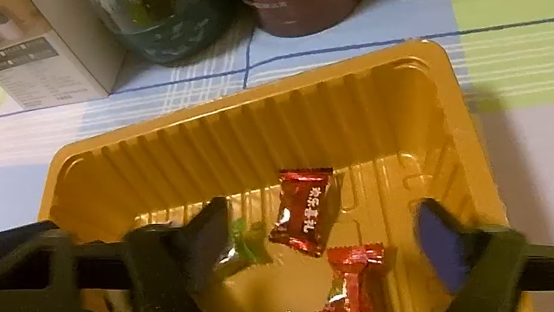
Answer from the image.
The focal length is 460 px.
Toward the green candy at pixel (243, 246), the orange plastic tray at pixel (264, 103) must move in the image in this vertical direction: down.
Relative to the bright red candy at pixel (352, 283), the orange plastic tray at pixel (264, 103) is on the left in the image.
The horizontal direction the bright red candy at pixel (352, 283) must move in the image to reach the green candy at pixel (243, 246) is left.
